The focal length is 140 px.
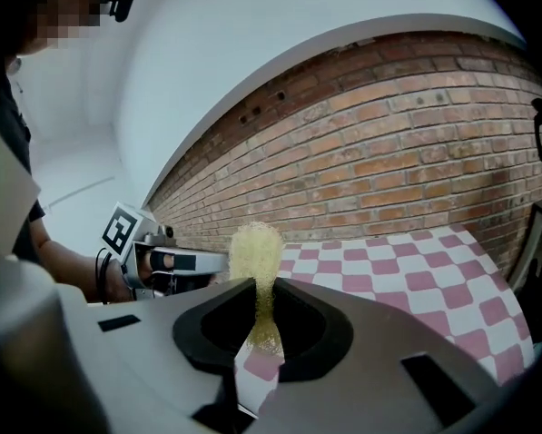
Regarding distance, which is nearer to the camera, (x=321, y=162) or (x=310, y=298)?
(x=310, y=298)

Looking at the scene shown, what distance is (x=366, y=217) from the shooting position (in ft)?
1.524

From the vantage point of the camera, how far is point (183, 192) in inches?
39.96

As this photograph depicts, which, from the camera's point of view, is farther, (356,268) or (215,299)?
(356,268)

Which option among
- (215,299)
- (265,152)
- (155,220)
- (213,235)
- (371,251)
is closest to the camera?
(215,299)

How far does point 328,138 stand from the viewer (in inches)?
16.33

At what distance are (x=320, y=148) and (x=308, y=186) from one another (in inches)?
6.01

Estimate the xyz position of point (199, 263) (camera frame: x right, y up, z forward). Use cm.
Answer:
(-8.8, -5.9, 15.3)

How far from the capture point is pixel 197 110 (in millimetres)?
433

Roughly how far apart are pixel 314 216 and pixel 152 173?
1.289 metres

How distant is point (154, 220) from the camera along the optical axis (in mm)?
1907

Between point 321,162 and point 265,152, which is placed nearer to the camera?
point 321,162

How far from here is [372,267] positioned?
0.365 meters

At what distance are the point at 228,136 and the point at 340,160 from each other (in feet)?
1.710

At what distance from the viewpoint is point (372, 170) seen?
1.278 feet

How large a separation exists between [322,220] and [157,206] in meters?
2.057

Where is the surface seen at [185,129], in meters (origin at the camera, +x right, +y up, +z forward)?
(-0.404, 0.415, 0.511)

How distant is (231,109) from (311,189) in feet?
1.709

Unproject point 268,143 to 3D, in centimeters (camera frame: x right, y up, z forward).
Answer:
(-1.0, 30.7, 52.3)

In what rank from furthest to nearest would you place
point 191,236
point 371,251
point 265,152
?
point 191,236
point 265,152
point 371,251

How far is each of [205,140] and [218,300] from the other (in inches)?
33.14

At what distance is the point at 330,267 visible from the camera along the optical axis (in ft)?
1.461

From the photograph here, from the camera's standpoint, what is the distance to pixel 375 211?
43.8cm
